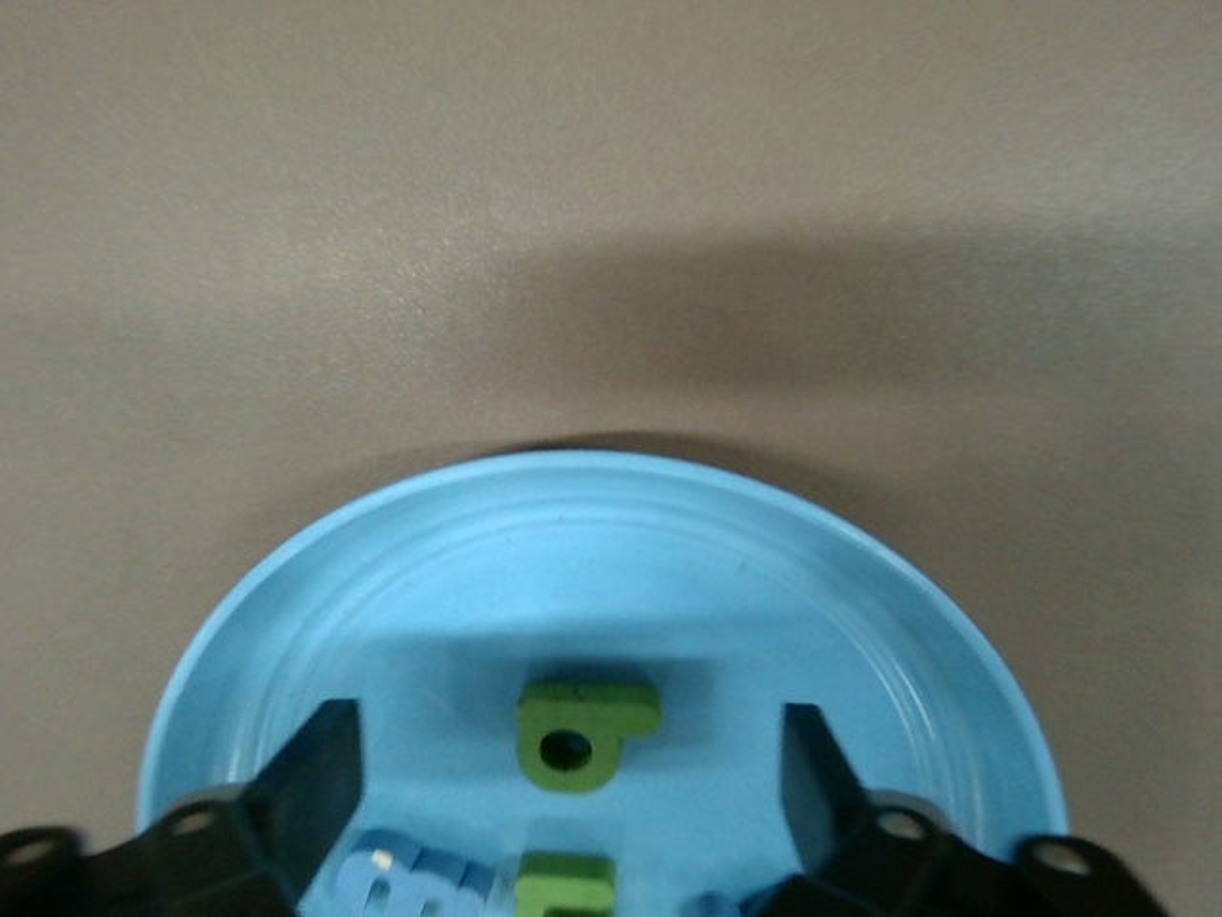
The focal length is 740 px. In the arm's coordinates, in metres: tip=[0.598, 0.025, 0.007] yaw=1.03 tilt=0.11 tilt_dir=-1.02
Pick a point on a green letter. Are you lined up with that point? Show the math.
Green letter: pixel (589, 726)
Spot straight below the gripper: (571, 744)
Error right in the picture ≈ 0.004 m
Error up in the picture ≈ 0.005 m
Picture right, in the arm's axes = (cos(yaw), sin(yaw)) = (cos(1.03), sin(1.03)) = (0.515, 0.857)
Picture up, in the arm's axes = (-sin(yaw), cos(yaw)) = (-0.857, 0.515)
Move = error right × picture right + error up × picture up = 0.004 × (0.515, 0.857) + 0.005 × (-0.857, 0.515) = (-0.002, 0.006) m
Goal = tip + move = (0.598, 0.025) + (-0.002, 0.006) = (0.596, 0.031) m
Distance to move = √((-0.002)² + 0.006²) = 0.006 m
Lined up (within 0.02 m)? 0.006 < 0.02, so yes
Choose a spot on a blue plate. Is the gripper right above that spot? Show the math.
Blue plate: pixel (575, 562)
Spot straight below the gripper: (571, 744)
Error right in the picture ≈ 0.001 m
Error up in the picture ≈ 0.040 m
Picture right, in the arm's axes = (cos(yaw), sin(yaw)) = (cos(1.03), sin(1.03)) = (0.515, 0.857)
Picture up, in the arm's axes = (-sin(yaw), cos(yaw)) = (-0.857, 0.515)
Move = error right × picture right + error up × picture up = 0.001 × (0.515, 0.857) + 0.040 × (-0.857, 0.515) = (-0.034, 0.021) m
Goal = tip + move = (0.598, 0.025) + (-0.034, 0.021) = (0.564, 0.046) m
Distance to move = √((-0.034)² + 0.021²) = 0.040 m
Lined up (within 0.02 m)? 0.040 ≥ 0.02, so no
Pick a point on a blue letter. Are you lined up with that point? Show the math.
Blue letter: pixel (411, 881)
Spot straight below the gripper: (571, 744)
Error right in the picture ≈ -0.041 m
Error up in the picture ≈ -0.040 m
Picture right, in the arm's axes = (cos(yaw), sin(yaw)) = (cos(1.03), sin(1.03)) = (0.515, 0.857)
Picture up, in the arm's axes = (-sin(yaw), cos(yaw)) = (-0.857, 0.515)
Move = error right × picture right + error up × picture up = -0.041 × (0.515, 0.857) + (-0.040) × (-0.857, 0.515) = (0.013, -0.056) m
Goal = tip + move = (0.598, 0.025) + (0.013, -0.056) = (0.611, -0.031) m
Distance to move = √(0.013² + (-0.056)²) = 0.057 m
Lined up (within 0.02 m)? 0.057 ≥ 0.02, so no
